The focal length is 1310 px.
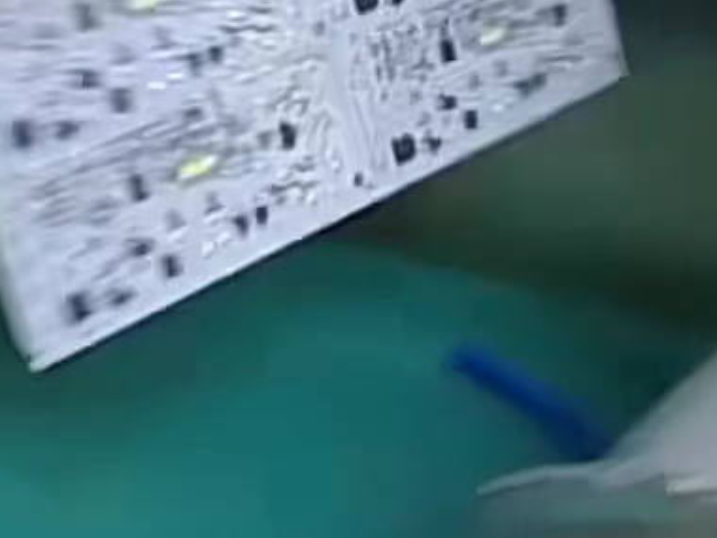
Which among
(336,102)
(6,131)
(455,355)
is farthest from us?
(455,355)

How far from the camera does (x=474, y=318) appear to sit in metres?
0.451

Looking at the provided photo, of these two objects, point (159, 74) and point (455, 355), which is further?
point (455, 355)

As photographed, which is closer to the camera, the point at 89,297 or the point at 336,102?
the point at 89,297

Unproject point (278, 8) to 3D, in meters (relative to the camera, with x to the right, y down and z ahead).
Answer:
(-0.020, -0.066, 0.327)

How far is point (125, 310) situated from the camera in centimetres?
30.6

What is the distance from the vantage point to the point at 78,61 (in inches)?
11.52

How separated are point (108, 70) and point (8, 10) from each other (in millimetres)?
29

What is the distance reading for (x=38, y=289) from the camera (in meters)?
0.291

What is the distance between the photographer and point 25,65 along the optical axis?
0.284m

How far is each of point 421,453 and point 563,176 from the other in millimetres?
106

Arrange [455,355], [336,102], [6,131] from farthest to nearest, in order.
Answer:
[455,355], [336,102], [6,131]

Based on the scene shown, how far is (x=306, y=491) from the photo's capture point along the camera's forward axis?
39.3 cm

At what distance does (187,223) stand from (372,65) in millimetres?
71

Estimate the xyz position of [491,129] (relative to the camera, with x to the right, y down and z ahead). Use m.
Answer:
(0.038, -0.040, 0.376)

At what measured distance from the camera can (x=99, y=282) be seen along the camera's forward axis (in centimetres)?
30.1

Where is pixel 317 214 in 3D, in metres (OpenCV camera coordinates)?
(-0.011, -0.014, 0.343)

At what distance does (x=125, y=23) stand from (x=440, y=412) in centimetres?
17.7

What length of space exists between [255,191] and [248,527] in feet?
0.361

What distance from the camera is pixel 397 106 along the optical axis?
35.6cm

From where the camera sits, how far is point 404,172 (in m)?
0.359

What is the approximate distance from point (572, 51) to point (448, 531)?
144mm
